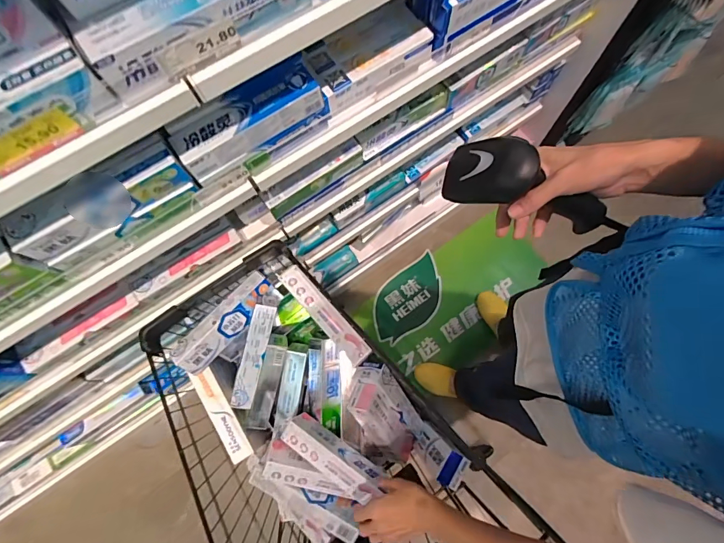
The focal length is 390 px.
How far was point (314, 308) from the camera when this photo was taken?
749 mm

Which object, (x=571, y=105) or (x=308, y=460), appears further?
(x=571, y=105)

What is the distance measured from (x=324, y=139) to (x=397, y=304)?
0.826 metres

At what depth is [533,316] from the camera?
57.5 cm

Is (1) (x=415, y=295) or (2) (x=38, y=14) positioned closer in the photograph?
(2) (x=38, y=14)

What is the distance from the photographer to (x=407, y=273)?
1.434 metres

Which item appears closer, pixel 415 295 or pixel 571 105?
pixel 571 105

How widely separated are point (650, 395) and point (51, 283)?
0.736 meters

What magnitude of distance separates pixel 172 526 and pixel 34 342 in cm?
85.2

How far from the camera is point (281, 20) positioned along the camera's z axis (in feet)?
1.503

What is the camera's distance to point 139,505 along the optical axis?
1.283 m

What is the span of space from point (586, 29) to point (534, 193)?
819mm

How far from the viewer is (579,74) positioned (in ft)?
3.415

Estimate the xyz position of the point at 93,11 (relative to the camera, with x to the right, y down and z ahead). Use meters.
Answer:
(-0.256, -0.249, 0.395)

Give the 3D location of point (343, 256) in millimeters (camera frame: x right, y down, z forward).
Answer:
(-54, -48, 1224)

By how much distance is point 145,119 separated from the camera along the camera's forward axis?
448 millimetres

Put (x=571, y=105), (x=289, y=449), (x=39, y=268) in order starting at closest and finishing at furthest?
1. (x=39, y=268)
2. (x=289, y=449)
3. (x=571, y=105)

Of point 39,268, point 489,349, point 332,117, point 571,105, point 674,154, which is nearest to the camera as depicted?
point 674,154

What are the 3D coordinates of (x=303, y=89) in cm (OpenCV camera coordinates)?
(-8.3, -26.6, 58.1)

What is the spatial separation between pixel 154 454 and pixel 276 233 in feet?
3.086

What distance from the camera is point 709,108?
145.3 centimetres

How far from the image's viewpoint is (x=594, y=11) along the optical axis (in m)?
0.859

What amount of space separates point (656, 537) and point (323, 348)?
2.043ft
